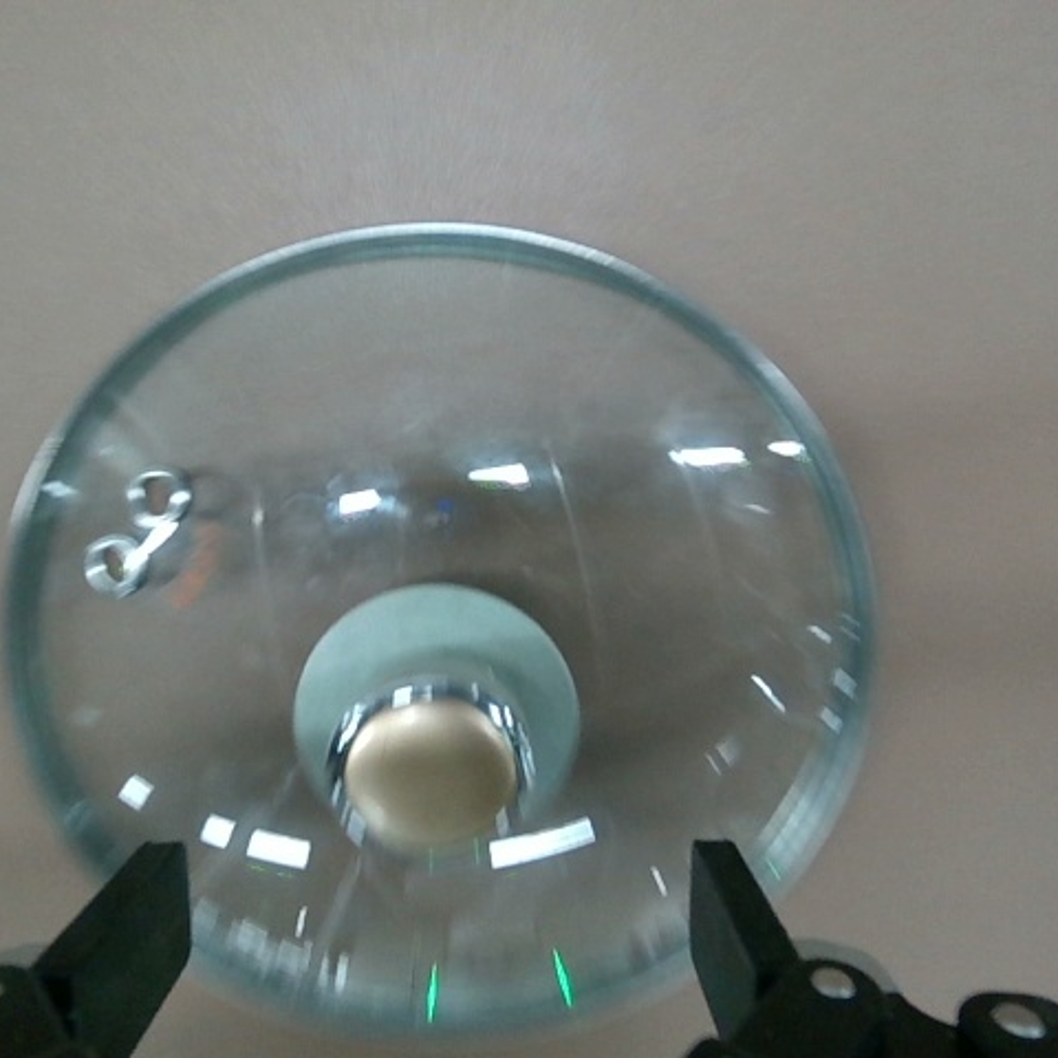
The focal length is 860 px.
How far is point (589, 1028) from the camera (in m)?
0.269
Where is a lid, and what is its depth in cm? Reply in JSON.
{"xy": [448, 463], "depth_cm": 22.3}
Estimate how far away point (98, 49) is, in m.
0.197
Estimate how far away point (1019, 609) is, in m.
0.239
